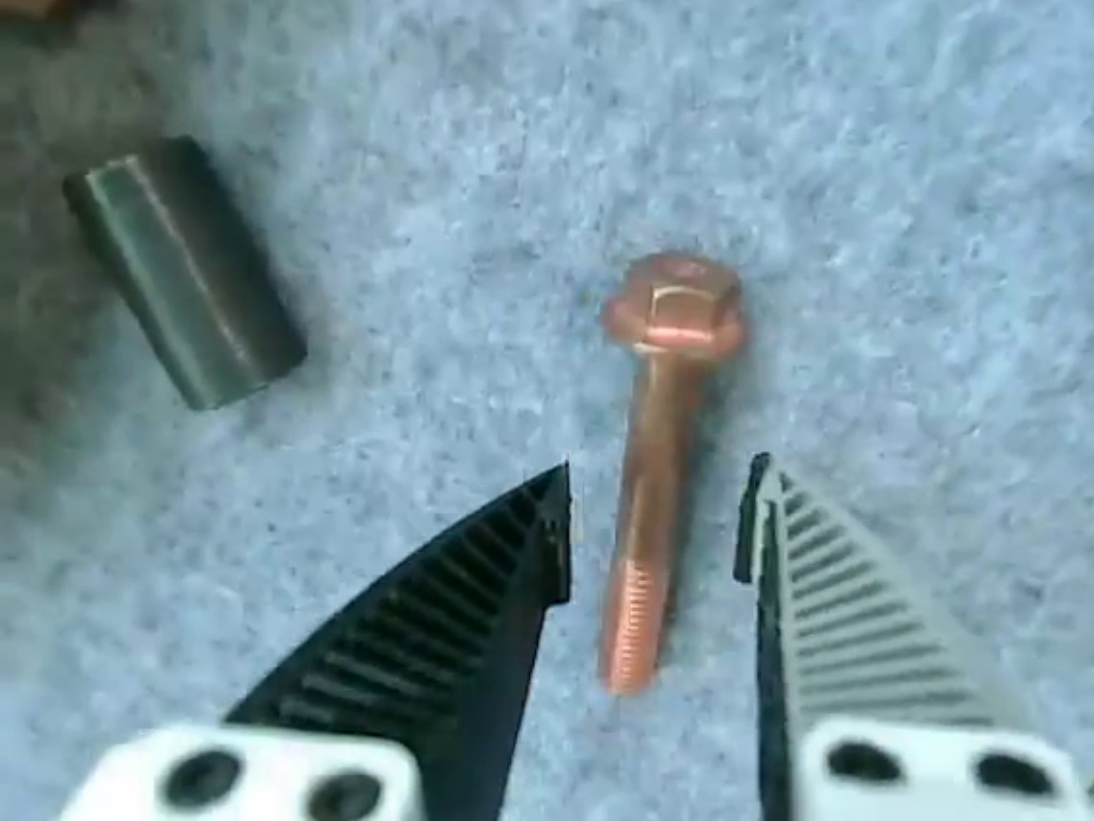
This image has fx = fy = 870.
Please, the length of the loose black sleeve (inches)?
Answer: ~1.3 inches
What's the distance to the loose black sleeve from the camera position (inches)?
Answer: ~4.4 inches
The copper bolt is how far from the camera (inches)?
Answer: ~4.9 inches
